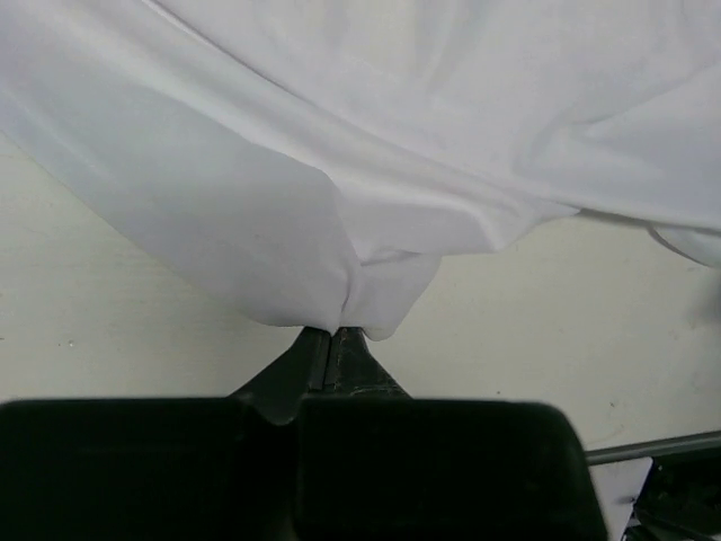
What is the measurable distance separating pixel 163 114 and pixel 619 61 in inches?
10.28

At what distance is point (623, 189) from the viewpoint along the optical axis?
27.4 cm

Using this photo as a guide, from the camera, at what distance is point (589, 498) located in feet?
0.100

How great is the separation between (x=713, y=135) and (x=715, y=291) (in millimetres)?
123

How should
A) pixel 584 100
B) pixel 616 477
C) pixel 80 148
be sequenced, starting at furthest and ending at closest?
pixel 616 477 > pixel 584 100 > pixel 80 148

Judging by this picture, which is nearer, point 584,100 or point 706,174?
point 584,100

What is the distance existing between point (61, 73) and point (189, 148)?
0.063 metres

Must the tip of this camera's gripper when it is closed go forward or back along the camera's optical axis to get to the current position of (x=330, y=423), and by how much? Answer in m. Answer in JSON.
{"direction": "back", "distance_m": 0.115}

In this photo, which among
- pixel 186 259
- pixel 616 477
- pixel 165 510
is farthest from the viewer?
pixel 616 477

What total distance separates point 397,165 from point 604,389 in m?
0.253

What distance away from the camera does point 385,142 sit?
241 mm

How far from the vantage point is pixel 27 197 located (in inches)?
8.65

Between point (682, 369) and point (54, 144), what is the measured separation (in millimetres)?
461

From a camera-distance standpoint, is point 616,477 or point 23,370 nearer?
point 23,370

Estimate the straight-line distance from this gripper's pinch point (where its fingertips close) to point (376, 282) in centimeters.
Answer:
11.8

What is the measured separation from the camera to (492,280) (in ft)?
0.961

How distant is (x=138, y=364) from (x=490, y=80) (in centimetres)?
26.2

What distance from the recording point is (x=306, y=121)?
0.228m

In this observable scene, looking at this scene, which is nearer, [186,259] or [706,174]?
[186,259]

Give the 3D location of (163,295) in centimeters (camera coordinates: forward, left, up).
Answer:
(25.0, 10.7, -1.2)

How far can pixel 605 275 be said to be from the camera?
12.29 inches

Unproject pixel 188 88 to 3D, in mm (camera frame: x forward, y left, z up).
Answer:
(216, 80, 92)

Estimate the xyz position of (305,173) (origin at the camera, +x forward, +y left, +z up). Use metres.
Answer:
(0.237, 0.025, 0.055)

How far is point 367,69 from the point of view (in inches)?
9.22

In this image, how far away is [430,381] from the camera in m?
0.308

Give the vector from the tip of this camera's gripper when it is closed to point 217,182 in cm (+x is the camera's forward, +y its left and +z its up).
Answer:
(7.6, 6.3, 6.4)

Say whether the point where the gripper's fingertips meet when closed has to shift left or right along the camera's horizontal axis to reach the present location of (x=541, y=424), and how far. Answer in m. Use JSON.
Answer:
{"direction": "right", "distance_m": 0.020}
